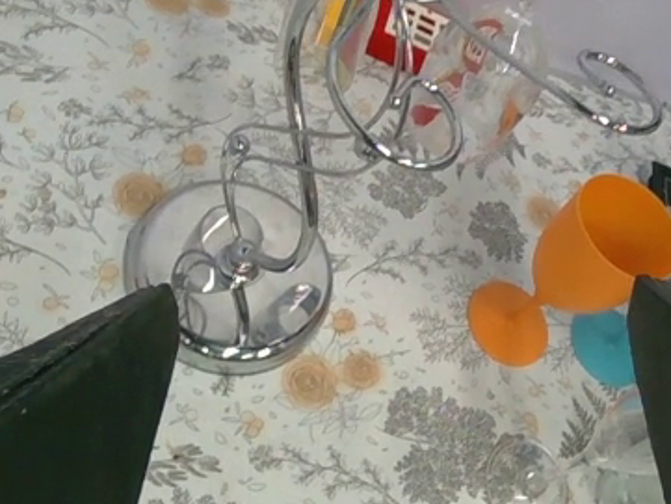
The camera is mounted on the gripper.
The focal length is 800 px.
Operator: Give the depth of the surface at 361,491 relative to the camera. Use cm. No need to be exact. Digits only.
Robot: 55
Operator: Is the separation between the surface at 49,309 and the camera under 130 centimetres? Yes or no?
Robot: Yes.
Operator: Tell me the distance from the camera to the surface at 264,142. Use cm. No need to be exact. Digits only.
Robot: 66
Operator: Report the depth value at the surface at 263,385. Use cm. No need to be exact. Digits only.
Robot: 56
